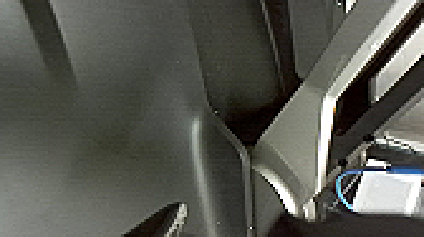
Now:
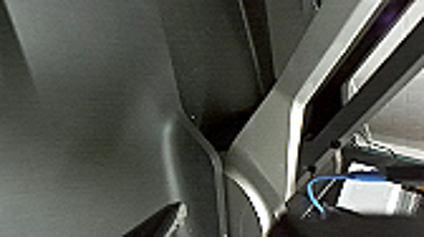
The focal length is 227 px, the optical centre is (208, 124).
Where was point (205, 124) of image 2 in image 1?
[230, 119]
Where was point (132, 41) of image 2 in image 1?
[163, 40]
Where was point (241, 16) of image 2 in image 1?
[262, 12]
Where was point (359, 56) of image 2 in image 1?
[389, 50]
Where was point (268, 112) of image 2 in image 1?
[298, 107]
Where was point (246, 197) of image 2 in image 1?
[273, 191]
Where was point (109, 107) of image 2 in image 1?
[143, 103]
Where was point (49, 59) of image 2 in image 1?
[90, 58]
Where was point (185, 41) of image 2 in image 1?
[209, 38]
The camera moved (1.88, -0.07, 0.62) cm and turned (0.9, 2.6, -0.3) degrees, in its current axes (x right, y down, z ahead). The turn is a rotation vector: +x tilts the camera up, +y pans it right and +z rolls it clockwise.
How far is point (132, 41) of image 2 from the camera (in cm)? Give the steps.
Same point in image 1: (163, 40)
Lens distortion: small
Without the rotation = (163, 40) rotated by (-0.9, -2.6, 0.3) degrees = (153, 43)
Disparity in x = 153 - 132 = 21 px
Pixels from centre = 153 - 208 = -55 px
Depth = (focal length × move right - pixels from centre × move ahead) / disparity = (227 × 1.88 - (-55) × 0.62) / 21 = (426.76 - (-34.1)) / 21 = 460.86 / 21 = 21.9 cm
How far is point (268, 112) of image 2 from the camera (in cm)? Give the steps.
Same point in image 1: (298, 107)
Lens distortion: small
Without the rotation = (298, 107) rotated by (-0.9, -2.6, 0.3) degrees = (286, 111)
Disparity in x = 286 - 268 = 18 px
Pixels from centre = 286 - 208 = 78 px
Depth = (focal length × move right - pixels from centre × move ahead) / disparity = (227 × 1.88 - 78 × 0.62) / 18 = (426.76 - 48.36) / 18 = 378.4 / 18 = 21.0 cm
